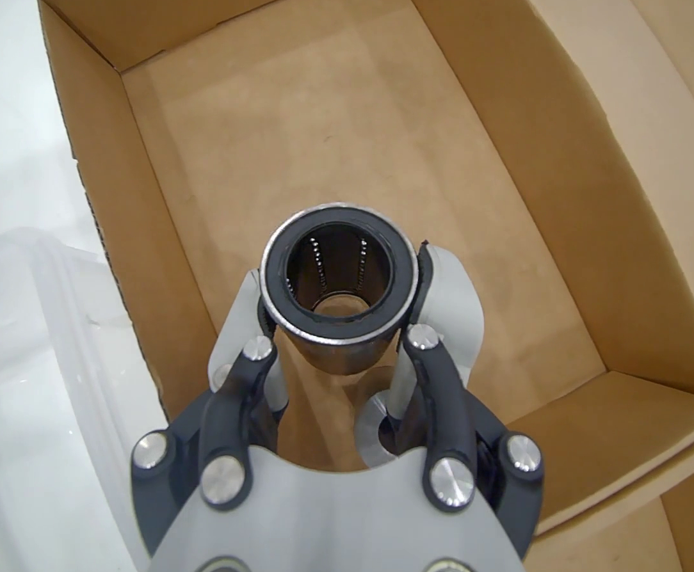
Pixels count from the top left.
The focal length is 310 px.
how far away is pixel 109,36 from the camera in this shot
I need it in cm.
16.2
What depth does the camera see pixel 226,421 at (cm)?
7.0
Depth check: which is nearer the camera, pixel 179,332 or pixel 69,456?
pixel 179,332
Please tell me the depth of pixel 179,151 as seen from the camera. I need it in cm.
18.5
